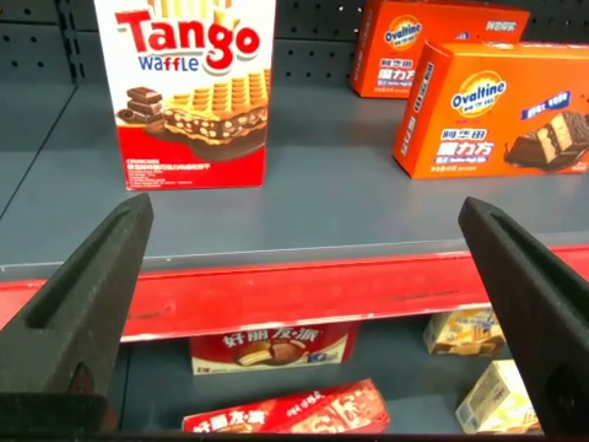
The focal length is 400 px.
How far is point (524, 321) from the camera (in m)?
0.092
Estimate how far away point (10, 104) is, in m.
0.395
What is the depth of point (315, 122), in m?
0.425
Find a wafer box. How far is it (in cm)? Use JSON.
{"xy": [190, 91], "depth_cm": 27.0}
